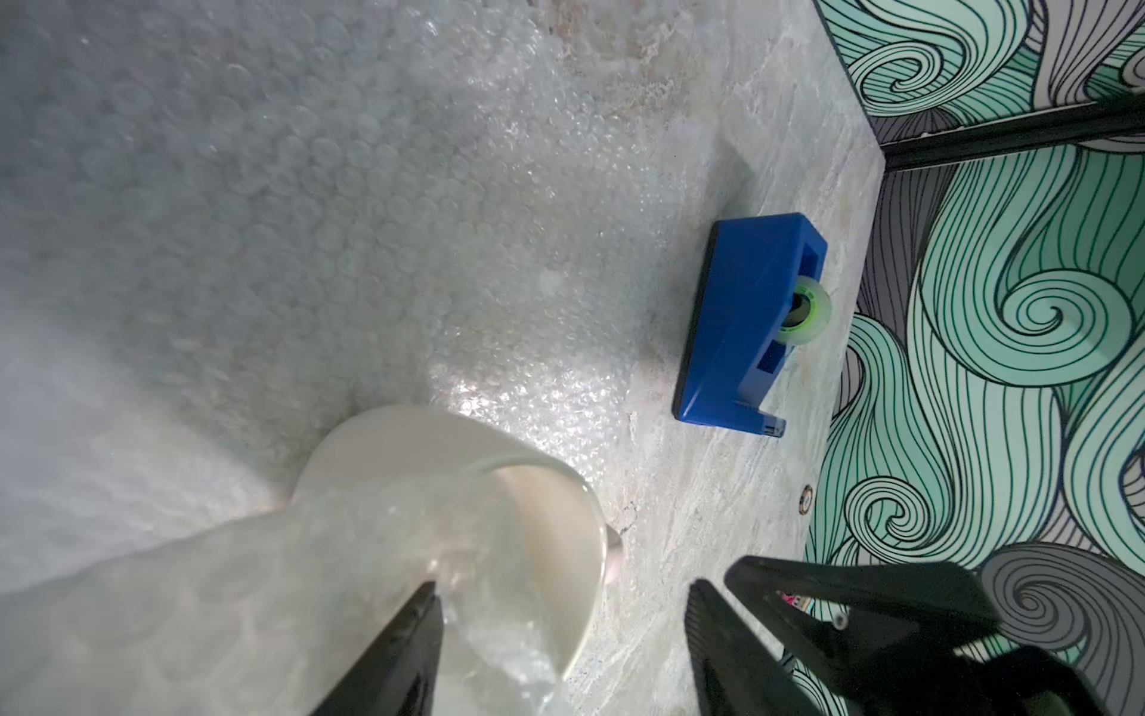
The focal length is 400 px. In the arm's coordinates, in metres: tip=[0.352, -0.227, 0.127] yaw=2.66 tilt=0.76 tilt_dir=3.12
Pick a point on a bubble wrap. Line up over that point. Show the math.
Bubble wrap: pixel (145, 654)
Spot straight below the gripper: (396, 449)
Gap right in the picture ≈ -0.087 m
Gap up in the picture ≈ -0.047 m
Picture right, in the arm's axes = (cos(yaw), sin(yaw)) = (cos(2.66), sin(2.66)) = (-0.886, 0.463)
Picture up, in the arm's axes = (-sin(yaw), cos(yaw)) = (-0.463, -0.886)
Move = gap right × picture right + gap up × picture up = -0.087 × (-0.886, 0.463) + (-0.047) × (-0.463, -0.886) = (0.099, 0.001) m
Goal = tip + move = (0.352, -0.227) + (0.099, 0.001) = (0.451, -0.226) m
Length of the move = √(0.099² + 0.001²) = 0.099 m
Lined up before the move (within 0.02 m)? 0.099 ≥ 0.02, so no
